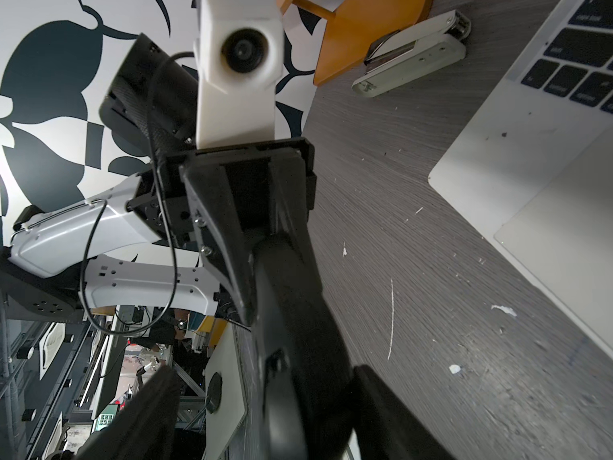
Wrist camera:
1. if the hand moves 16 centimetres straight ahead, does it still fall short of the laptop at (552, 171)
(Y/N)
N
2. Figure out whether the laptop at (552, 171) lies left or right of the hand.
right
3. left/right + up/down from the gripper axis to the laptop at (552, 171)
right: 19.2 centimetres, up: 3.5 centimetres
